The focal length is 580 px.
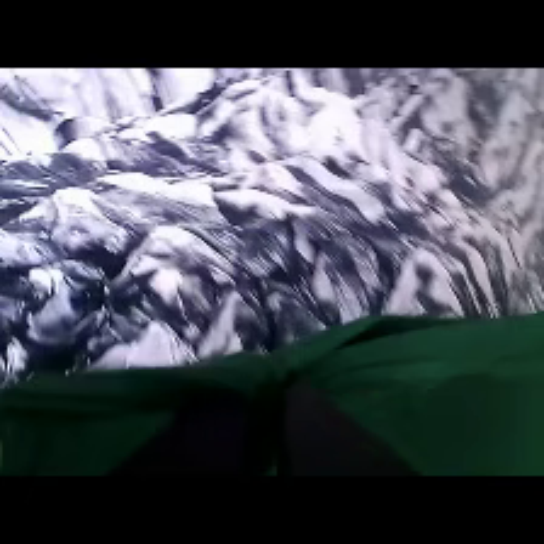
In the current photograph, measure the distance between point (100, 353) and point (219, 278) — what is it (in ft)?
0.318

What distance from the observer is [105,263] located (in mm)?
365

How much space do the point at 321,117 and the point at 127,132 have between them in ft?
0.537

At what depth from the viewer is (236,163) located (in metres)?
0.419

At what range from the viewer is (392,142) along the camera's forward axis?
0.501 metres

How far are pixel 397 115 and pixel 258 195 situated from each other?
0.166m

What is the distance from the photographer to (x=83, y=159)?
0.360 m

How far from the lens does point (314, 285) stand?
45.1 cm

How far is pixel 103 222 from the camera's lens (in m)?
0.365

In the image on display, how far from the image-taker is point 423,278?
51.6cm

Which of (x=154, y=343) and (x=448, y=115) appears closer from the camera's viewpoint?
(x=154, y=343)

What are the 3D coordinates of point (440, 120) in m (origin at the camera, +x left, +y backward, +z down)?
(-0.171, -0.534, -0.148)

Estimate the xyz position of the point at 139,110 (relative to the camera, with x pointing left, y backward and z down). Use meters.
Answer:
(0.075, -0.382, -0.112)

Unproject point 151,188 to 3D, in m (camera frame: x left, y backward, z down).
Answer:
(0.067, -0.384, -0.062)

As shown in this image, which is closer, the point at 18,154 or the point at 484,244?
the point at 18,154

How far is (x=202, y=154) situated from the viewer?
0.405 metres

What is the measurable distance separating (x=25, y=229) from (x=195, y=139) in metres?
0.131

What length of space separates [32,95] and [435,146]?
13.72 inches

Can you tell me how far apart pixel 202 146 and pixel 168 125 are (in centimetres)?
2.8

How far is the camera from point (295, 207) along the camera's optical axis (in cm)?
44.3

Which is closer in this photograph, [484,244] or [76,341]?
[76,341]
